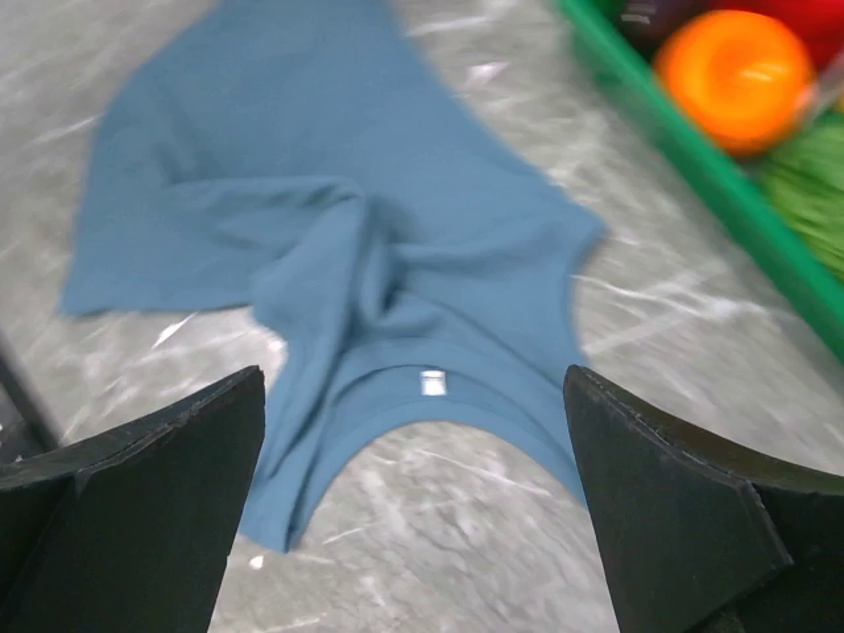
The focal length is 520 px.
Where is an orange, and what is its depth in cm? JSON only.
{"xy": [739, 73], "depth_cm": 30.0}
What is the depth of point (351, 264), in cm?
32.7
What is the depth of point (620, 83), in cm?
33.2
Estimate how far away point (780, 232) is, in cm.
27.8
